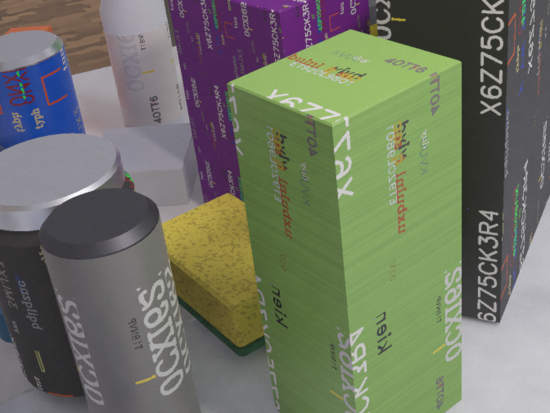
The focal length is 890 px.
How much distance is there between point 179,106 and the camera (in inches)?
28.87

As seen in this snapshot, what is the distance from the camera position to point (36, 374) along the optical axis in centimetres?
47.2

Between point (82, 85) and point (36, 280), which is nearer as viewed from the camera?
point (36, 280)

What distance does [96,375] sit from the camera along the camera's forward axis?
40.0cm

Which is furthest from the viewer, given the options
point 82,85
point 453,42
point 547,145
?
point 82,85

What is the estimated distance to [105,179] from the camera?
43.0cm

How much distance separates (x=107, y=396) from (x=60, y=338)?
59 millimetres

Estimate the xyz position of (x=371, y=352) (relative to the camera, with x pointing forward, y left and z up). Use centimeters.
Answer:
(38.5, -4.2, -6.3)

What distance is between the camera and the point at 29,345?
46.0 centimetres

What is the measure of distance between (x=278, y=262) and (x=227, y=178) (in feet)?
0.678

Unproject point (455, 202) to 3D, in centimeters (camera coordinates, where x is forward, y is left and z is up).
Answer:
(38.7, -7.8, 0.2)

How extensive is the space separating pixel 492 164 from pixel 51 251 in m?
0.219

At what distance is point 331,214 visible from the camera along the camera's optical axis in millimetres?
343

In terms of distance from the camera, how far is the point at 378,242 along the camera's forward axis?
0.361m

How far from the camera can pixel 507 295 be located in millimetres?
505

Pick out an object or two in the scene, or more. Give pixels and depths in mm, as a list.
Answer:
- box (356, 224): 348 mm

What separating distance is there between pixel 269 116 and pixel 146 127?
353 mm

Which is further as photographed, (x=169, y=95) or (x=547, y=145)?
(x=169, y=95)
